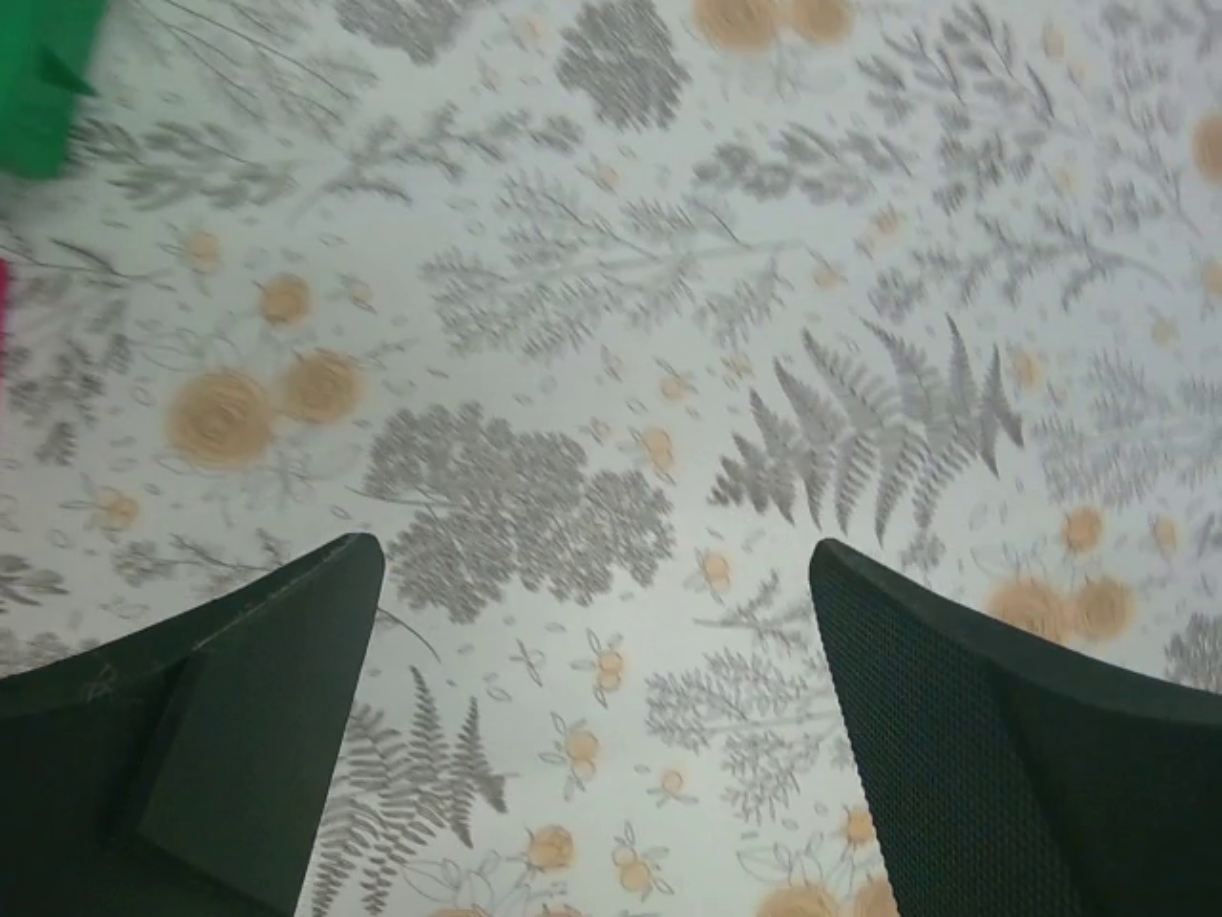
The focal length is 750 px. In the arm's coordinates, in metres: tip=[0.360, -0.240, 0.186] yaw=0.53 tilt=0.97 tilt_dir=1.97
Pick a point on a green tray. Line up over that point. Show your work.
Green tray: at (44, 33)
Spot straight below the gripper: (518, 541)
Gap right in the picture ≈ -0.170 m
Gap up in the picture ≈ 0.175 m
Picture right, in the arm's axes = (cos(yaw), sin(yaw)) = (cos(0.53), sin(0.53)) = (0.863, 0.506)
Picture up, in the arm's axes = (-sin(yaw), cos(yaw)) = (-0.506, 0.863)
Move = gap right · picture right + gap up · picture up = -0.170 · (0.863, 0.506) + 0.175 · (-0.506, 0.863) = (-0.235, 0.065) m
Target = tip + move = (0.360, -0.240) + (-0.235, 0.065) = (0.125, -0.175) m
Length of the move = √((-0.235)² + 0.065²) = 0.244 m
Lined up already (within 0.02 m)? 0.244 ≥ 0.02, so no
